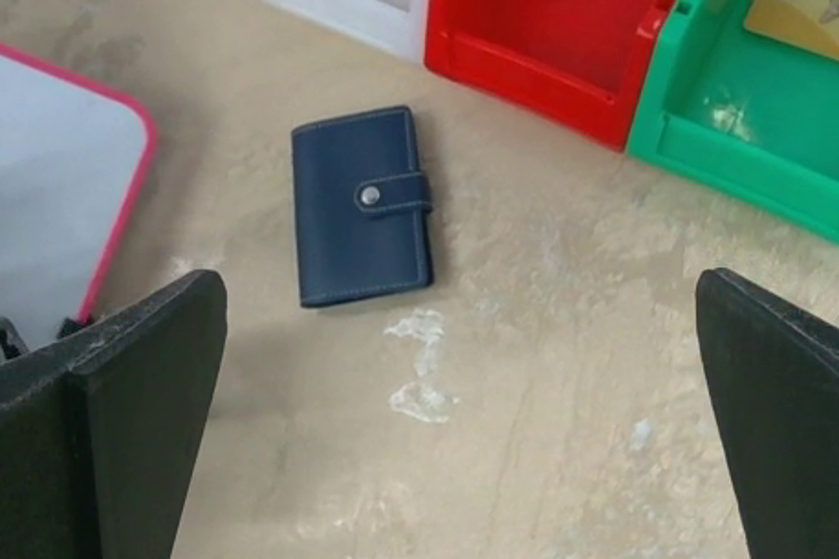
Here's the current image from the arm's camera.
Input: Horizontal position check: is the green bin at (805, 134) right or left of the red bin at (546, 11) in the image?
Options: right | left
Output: right
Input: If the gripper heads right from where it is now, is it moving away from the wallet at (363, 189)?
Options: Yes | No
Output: Yes
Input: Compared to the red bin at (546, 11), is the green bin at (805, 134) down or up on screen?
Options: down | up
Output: down
